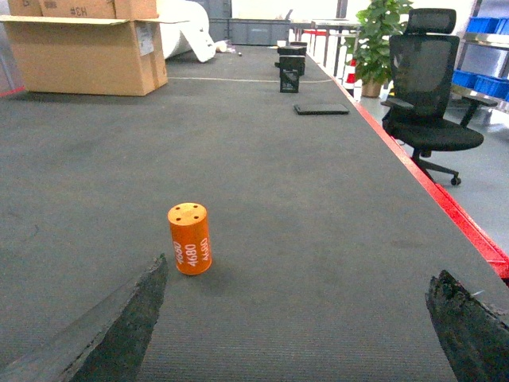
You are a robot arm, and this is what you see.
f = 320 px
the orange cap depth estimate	0.36 m
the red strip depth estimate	0.59 m
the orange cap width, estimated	0.04 m
